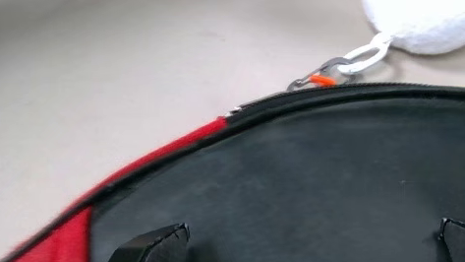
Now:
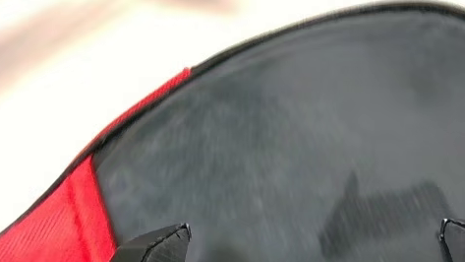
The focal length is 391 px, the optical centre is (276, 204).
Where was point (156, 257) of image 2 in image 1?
on the gripper
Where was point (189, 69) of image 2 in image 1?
[221, 122]
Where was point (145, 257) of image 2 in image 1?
on the gripper
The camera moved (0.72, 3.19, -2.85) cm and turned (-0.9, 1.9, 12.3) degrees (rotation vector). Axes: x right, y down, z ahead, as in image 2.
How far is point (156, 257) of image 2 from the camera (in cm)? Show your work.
In image 1: it moves with the camera, so can't triangulate
Depth ≈ 8.0 cm
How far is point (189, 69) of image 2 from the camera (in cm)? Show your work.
In image 1: (221, 122)
Lens distortion: small
With the camera's turn undone = (221, 122) rotated by (0.9, -1.9, -12.3) degrees = (191, 130)
Disparity in y = 130 - 69 = 61 px
Pixels from centre = 130 - 204 = -74 px
Depth = (focal length × move down - pixels from centre × move ahead) / disparity = (391 × 3.19 - (-74) × (-2.85)) / 61 = (1247.29 - 210.9) / 61 = 1036.39 / 61 = 17.0 cm
